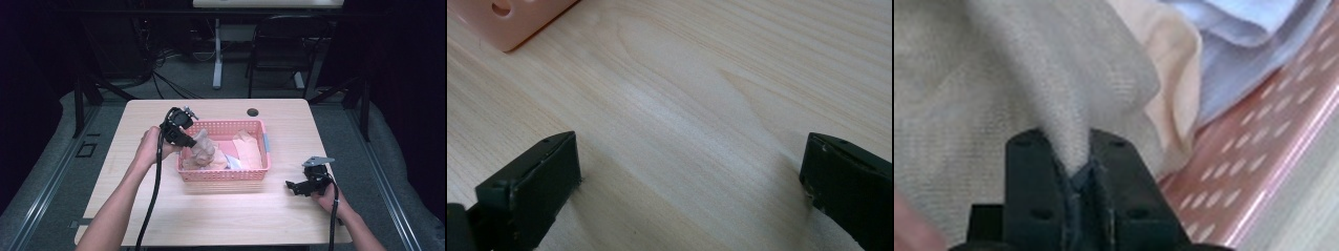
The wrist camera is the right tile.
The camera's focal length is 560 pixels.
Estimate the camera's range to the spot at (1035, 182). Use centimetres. About 9.1 centimetres
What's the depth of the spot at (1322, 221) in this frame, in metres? About 0.277 metres
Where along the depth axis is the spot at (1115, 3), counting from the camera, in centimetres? About 25.0 centimetres
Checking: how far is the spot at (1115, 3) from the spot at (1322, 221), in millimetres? About 138 millimetres
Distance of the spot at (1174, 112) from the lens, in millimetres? About 247 millimetres
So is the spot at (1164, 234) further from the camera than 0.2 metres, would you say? No
